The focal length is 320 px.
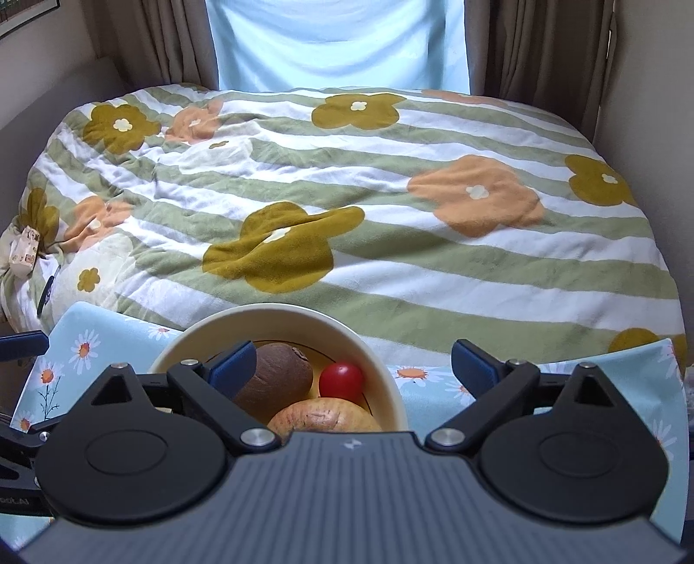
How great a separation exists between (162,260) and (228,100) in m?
0.718

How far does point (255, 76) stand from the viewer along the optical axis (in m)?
1.282

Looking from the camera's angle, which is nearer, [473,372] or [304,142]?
[473,372]

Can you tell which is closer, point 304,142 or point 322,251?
point 322,251

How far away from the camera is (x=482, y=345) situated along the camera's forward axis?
429mm

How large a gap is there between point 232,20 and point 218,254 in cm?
121.6

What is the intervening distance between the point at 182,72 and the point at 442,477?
1.665 metres

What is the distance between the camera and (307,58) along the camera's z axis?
1.187 metres

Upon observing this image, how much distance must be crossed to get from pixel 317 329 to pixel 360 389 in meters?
0.054

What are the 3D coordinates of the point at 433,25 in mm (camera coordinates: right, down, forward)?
(331, -975, 1004)

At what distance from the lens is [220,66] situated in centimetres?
125.6

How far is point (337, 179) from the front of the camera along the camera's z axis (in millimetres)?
697

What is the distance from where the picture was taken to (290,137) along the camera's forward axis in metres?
0.831

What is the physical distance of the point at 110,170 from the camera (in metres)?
0.810

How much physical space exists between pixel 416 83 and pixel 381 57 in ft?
0.624

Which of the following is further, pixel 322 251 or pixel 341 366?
pixel 322 251

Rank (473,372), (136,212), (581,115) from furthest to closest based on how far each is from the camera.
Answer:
(581,115) → (136,212) → (473,372)

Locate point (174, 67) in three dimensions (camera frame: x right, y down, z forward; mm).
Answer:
(-810, -921, 1108)

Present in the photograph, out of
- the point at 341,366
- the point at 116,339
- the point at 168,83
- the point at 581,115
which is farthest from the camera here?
the point at 168,83

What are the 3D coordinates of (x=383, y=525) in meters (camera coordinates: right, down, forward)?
(0.005, 0.038, 0.036)

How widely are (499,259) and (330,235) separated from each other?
0.298 meters

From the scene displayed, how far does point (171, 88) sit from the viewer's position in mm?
1118

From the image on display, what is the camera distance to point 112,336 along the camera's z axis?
273 millimetres
